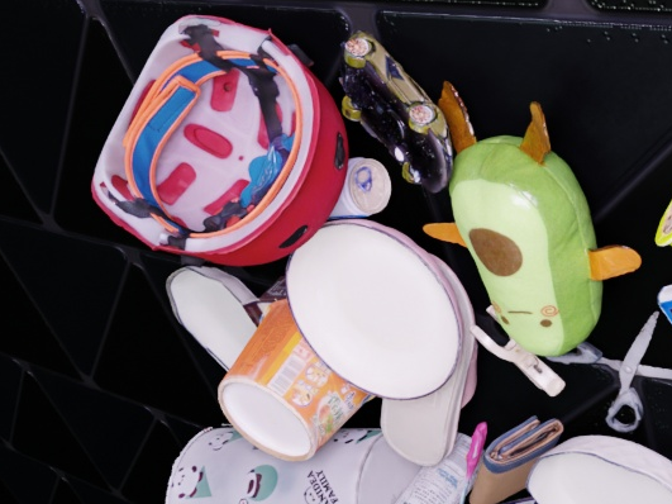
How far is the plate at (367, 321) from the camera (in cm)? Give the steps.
Endpoints: (291, 308), (471, 308)
Actual size ≈ 17.0 cm
Size in the image = 471 - 291 = 180 px
Focal length ≈ 1160 px
Distance = focal length × actual size / size in the image = 1160 × 17.0 / 180 = 109.6 cm
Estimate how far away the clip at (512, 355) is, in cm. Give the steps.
Endpoints: (473, 324), (562, 390)
Actual size ≈ 10.4 cm
Size in the image = √((562 - 473)² + (390 - 324)²) = 111 px
Distance = focal length × actual size / size in the image = 1160 × 10.4 / 111 = 108.7 cm
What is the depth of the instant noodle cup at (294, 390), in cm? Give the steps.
Endpoints: (243, 347), (332, 436)
Actual size ≈ 13.2 cm
Size in the image = √((332 - 243)² + (436 - 347)²) = 126 px
Distance = focal length × actual size / size in the image = 1160 × 13.2 / 126 = 121.5 cm
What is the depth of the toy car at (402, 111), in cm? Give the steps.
Endpoints: (342, 57), (450, 174)
Actual size ≈ 12.8 cm
Size in the image = √((450 - 342)² + (174 - 57)²) = 159 px
Distance = focal length × actual size / size in the image = 1160 × 12.8 / 159 = 93.4 cm
